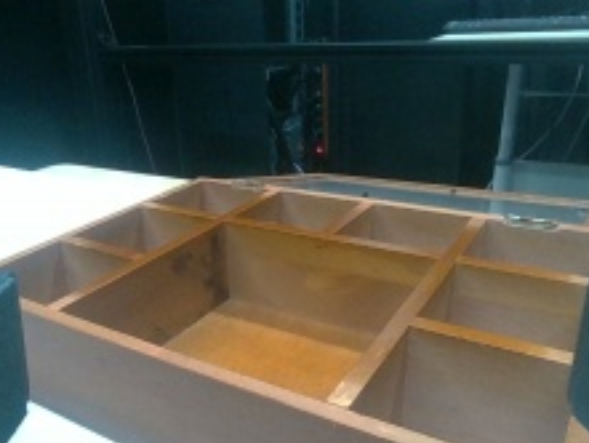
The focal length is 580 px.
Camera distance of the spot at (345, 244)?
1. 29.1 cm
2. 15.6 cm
1.

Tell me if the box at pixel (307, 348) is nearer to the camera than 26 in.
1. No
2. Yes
2.

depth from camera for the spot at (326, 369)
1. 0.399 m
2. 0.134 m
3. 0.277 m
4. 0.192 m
3.

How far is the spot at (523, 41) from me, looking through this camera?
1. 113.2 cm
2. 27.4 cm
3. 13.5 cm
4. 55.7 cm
1.

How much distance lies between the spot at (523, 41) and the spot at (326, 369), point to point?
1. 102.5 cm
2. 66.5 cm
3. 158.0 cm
1.

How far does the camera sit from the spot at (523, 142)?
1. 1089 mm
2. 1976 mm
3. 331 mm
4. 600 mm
2.

